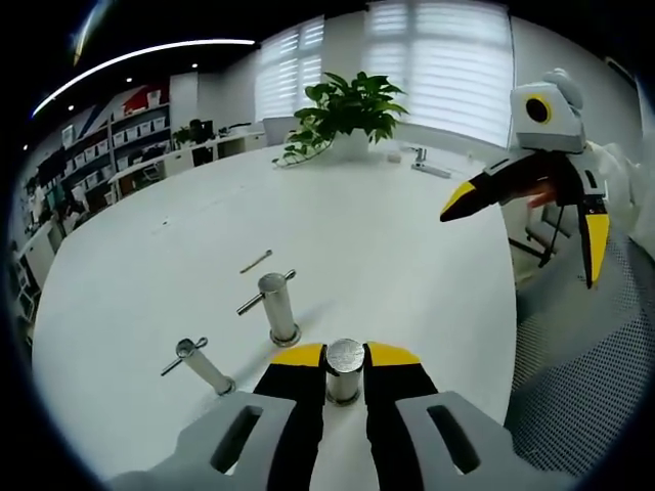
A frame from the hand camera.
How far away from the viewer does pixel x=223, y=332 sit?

Somewhere near 16.8 centimetres.

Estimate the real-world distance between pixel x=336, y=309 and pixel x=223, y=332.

Estimated: 11.1 centimetres.

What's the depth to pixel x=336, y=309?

Maybe 20.3 centimetres.

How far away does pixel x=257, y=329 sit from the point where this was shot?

I'd say 17.7 centimetres.

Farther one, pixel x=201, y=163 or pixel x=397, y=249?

My answer is pixel x=201, y=163.

